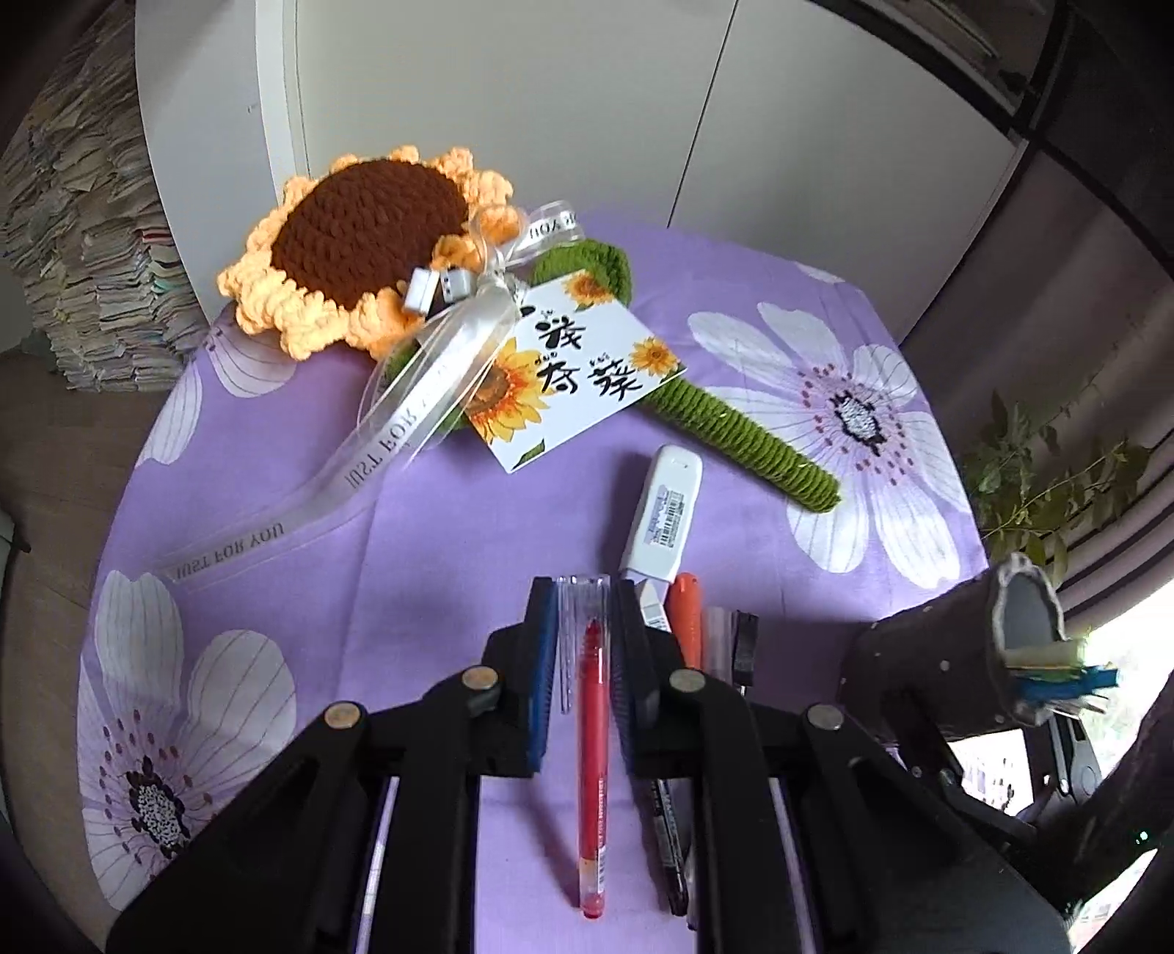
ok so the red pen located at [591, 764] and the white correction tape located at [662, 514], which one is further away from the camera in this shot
The white correction tape
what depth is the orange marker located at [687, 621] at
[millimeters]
About 177 millimeters
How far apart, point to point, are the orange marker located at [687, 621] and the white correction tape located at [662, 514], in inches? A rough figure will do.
About 2 inches
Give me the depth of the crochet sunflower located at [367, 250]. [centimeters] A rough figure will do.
About 20 centimeters
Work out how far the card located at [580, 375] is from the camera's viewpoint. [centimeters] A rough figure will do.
About 21 centimeters
